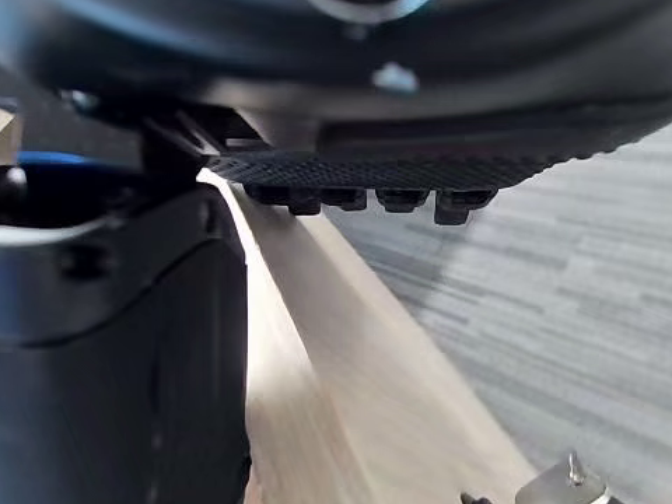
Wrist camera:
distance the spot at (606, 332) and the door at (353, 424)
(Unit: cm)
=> 87.5 cm
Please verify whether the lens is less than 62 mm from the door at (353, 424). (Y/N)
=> N
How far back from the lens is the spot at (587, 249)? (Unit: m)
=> 0.924 m
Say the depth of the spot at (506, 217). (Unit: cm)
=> 107.8 cm
